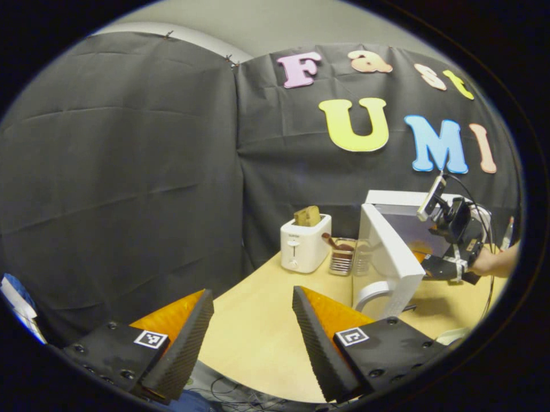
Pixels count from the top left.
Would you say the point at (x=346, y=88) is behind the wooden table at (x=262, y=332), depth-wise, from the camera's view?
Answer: yes
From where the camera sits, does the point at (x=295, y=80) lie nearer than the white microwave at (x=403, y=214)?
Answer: no
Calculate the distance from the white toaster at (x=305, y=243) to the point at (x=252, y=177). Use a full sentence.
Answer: The vector from the white toaster at (x=305, y=243) to the point at (x=252, y=177) has a length of 0.585 meters.
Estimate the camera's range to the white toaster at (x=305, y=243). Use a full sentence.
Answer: The white toaster at (x=305, y=243) has a depth from the camera of 0.576 meters.
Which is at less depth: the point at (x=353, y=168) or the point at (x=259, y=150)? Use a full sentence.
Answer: Depth-wise, of the point at (x=353, y=168) and the point at (x=259, y=150), the nearer is the point at (x=353, y=168).
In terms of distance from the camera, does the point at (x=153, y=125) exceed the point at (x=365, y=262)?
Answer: yes
